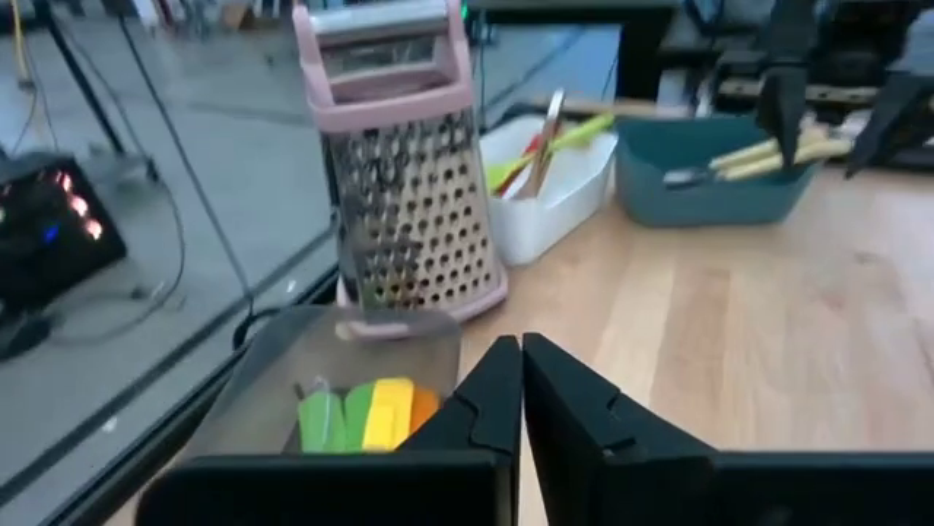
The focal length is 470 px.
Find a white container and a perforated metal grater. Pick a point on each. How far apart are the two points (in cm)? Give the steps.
White container: at (530, 221), depth ≈ 45.6 cm
Perforated metal grater: at (390, 110), depth ≈ 30.7 cm
Difference across the image ≈ 12.4 cm
Depth difference = 45.6 − 30.7 = 14.9 cm
Straight-line distance = √(difference across the image² + depth difference²) = √(12.4² + 14.9²) = 19.4 cm
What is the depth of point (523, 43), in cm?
454.9
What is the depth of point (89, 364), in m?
1.594
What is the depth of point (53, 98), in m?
3.161
